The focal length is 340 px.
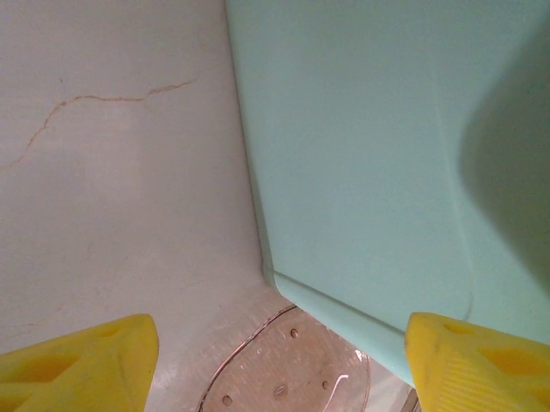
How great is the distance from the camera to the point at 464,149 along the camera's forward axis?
0.090 metres

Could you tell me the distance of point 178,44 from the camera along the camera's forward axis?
19.4 cm

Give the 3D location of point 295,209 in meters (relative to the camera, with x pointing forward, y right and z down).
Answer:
(0.181, 0.011, 0.002)

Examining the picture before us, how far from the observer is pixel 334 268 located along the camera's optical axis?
0.523ft

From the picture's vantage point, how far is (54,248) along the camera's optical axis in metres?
0.169

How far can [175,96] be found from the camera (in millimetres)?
196

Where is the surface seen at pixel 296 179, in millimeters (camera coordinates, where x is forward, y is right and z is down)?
(174, 11, -13)

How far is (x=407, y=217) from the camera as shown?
0.370 feet

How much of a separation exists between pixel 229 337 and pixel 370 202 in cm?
15.1

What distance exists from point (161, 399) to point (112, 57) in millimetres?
200

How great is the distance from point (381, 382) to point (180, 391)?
202mm

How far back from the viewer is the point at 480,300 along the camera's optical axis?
0.310ft

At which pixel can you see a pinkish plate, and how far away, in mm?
(292, 370), 260 mm

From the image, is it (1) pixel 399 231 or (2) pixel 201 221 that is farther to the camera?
(2) pixel 201 221

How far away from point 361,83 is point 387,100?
14mm

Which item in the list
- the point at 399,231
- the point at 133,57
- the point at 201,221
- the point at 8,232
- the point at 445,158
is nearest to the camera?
the point at 445,158

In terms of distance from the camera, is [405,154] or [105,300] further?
[105,300]

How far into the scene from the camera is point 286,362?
256mm
